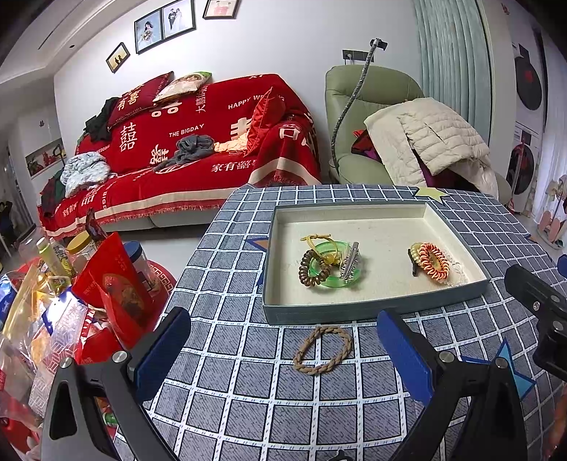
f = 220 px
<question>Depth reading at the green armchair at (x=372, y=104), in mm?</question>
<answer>1130mm</answer>
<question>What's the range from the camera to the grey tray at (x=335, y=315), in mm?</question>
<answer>213mm</answer>
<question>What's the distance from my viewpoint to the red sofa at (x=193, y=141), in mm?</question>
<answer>1285mm</answer>
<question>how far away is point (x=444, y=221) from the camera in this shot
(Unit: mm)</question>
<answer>311mm</answer>
